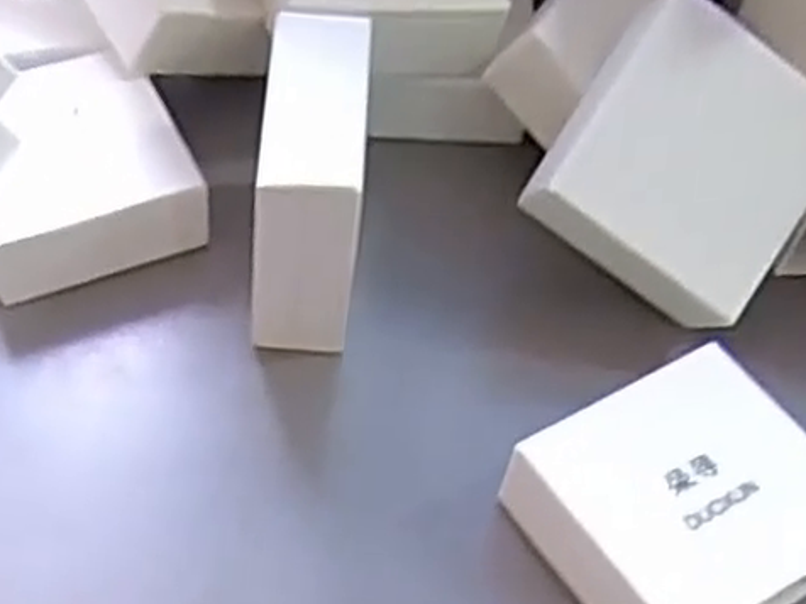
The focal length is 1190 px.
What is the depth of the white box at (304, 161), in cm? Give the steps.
Opposite edges: (322, 14), (298, 350)
Actual size ≈ 13.1 cm
Size in pixels = √((322 - 298)² + (350 - 14)²) = 337 px
Depth = focal length · actual size / size in pixels = 1190 · 13.1 / 337 = 46.3 cm
